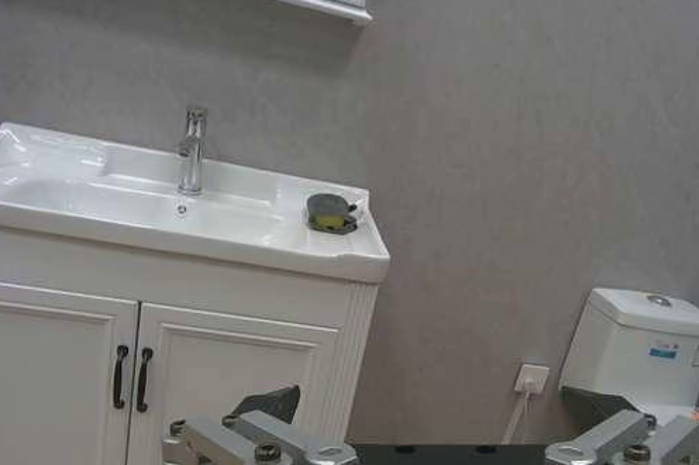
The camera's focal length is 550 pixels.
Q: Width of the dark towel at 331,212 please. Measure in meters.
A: roughly 0.095 meters
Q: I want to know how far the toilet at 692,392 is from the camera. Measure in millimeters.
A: The depth is 1477 millimeters.
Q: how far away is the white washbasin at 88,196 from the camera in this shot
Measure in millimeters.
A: About 1126 millimeters from the camera.
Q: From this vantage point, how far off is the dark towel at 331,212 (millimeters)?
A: 1167 millimeters, roughly.
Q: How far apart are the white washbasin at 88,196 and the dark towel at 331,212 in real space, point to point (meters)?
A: approx 0.501 meters
